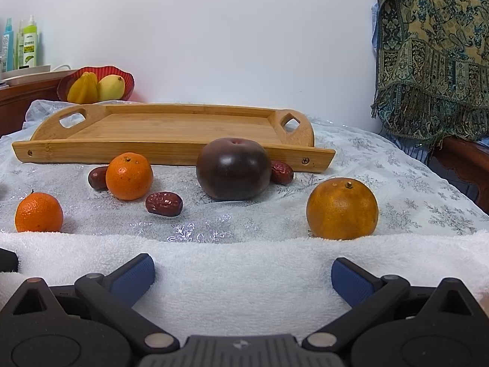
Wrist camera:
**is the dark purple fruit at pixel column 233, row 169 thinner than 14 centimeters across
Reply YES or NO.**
YES

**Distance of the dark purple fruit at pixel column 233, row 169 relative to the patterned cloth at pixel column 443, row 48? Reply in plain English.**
The direct distance between the patterned cloth at pixel column 443, row 48 and the dark purple fruit at pixel column 233, row 169 works out to 79.9 centimeters.

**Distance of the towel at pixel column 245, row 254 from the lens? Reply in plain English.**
The range from the camera to the towel at pixel column 245, row 254 is 15.6 centimeters.

